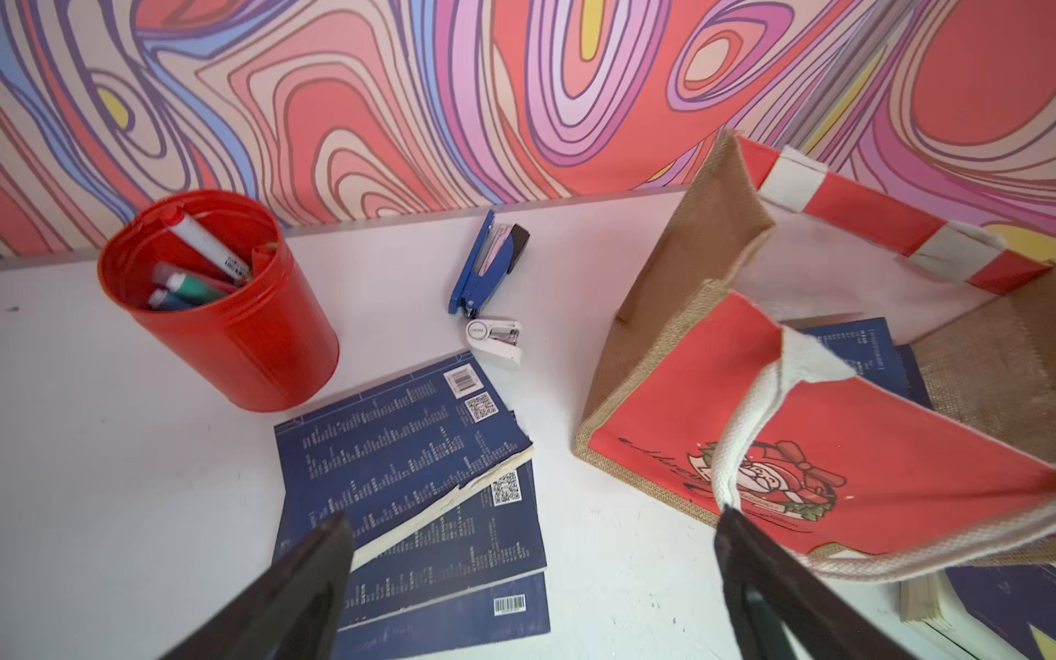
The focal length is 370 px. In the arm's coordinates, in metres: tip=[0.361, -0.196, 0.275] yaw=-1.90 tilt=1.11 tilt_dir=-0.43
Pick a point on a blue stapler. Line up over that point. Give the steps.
Blue stapler: at (500, 241)
Going straight down, the gripper lands at: (468, 584)
Error right in the picture ≈ 0.007 m
Error up in the picture ≈ 0.350 m
Picture right, in the arm's axes = (cos(yaw), sin(yaw)) = (cos(-1.90), sin(-1.90)) = (-0.323, -0.946)
Picture up, in the arm's axes = (-sin(yaw), cos(yaw)) = (0.946, -0.323)
Move = error right · picture right + error up · picture up = 0.007 · (-0.323, -0.946) + 0.350 · (0.946, -0.323) = (0.329, -0.120) m
Goal = tip + move = (0.361, -0.196) + (0.329, -0.120) = (0.690, -0.316) m
Length of the move = √(0.329² + (-0.120)²) = 0.350 m
Already lined up (within 0.02 m)? 0.350 ≥ 0.02, so no
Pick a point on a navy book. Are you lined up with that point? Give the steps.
Navy book: at (401, 450)
Going straight down, the gripper lands at: (468, 584)
Error right in the picture ≈ -0.067 m
Error up in the picture ≈ 0.090 m
Picture right, in the arm's axes = (cos(yaw), sin(yaw)) = (cos(-1.90), sin(-1.90)) = (-0.323, -0.946)
Picture up, in the arm's axes = (-sin(yaw), cos(yaw)) = (0.946, -0.323)
Move = error right · picture right + error up · picture up = -0.067 · (-0.323, -0.946) + 0.090 · (0.946, -0.323) = (0.107, 0.034) m
Goal = tip + move = (0.361, -0.196) + (0.107, 0.034) = (0.468, -0.162) m
Length of the move = √(0.107² + 0.034²) = 0.112 m
Lined up (within 0.02 m)? 0.112 ≥ 0.02, so no
